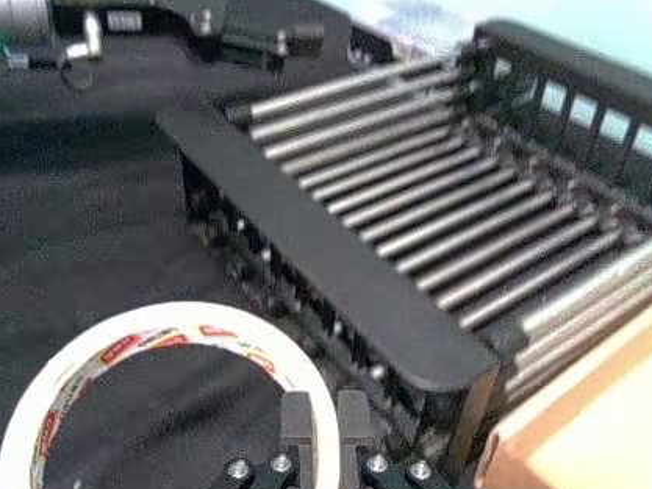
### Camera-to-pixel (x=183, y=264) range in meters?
0.358 m

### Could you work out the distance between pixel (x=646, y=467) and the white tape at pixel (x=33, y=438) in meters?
0.243 m

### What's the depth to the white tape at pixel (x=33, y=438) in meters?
0.168 m

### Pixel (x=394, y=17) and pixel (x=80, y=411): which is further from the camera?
Pixel (x=394, y=17)

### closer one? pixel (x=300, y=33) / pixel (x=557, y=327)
Pixel (x=557, y=327)

